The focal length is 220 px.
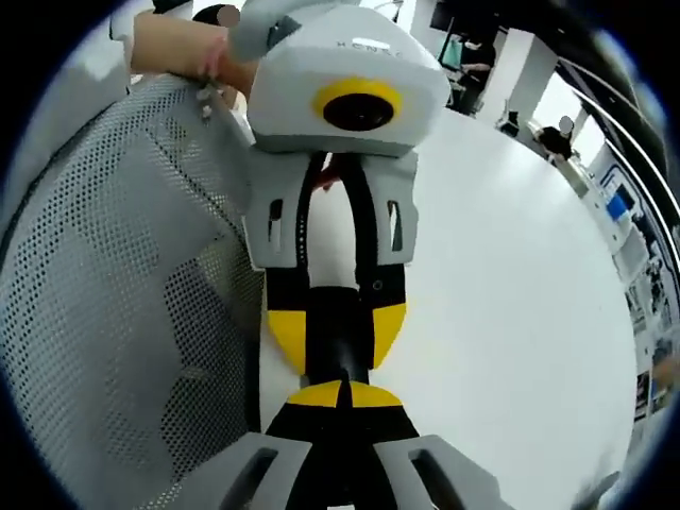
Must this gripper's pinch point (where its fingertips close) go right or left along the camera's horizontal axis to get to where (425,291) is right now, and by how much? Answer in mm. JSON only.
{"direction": "right", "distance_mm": 59}

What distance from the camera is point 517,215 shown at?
0.873ft

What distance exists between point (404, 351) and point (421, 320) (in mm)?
29

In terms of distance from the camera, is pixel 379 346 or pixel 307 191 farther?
pixel 379 346

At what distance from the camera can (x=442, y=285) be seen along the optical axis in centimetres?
18.1

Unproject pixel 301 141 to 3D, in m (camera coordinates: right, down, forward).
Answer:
(-0.016, -0.053, 0.079)

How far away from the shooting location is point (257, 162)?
89 millimetres

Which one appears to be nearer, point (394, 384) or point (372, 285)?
point (372, 285)

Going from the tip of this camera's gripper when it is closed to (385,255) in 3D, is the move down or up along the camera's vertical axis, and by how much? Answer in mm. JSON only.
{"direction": "up", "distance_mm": 63}

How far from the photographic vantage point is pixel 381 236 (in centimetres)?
10.7

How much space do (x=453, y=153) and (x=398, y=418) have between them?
40.6 cm

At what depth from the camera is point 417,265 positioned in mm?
187

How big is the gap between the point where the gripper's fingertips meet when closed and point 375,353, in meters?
0.012

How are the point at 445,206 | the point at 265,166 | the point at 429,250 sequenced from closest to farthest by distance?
1. the point at 265,166
2. the point at 429,250
3. the point at 445,206

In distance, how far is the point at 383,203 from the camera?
104 millimetres

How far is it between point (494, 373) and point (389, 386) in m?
0.100

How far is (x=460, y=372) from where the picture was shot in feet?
0.473

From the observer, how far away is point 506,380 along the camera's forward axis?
14.2 cm

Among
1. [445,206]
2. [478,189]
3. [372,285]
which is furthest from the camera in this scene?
[478,189]

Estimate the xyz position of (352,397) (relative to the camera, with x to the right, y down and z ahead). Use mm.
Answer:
(5, 55, 87)

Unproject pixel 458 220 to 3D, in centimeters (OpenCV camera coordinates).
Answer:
(13.5, -5.9, 22.7)

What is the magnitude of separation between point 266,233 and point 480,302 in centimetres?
18.8

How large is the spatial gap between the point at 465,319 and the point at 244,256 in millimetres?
193

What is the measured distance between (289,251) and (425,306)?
119mm

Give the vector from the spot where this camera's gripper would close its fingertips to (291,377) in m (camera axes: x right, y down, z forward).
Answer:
(-0.042, 0.011, 0.000)

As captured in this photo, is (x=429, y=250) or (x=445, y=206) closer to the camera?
(x=429, y=250)

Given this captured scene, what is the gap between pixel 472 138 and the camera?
40.1 cm
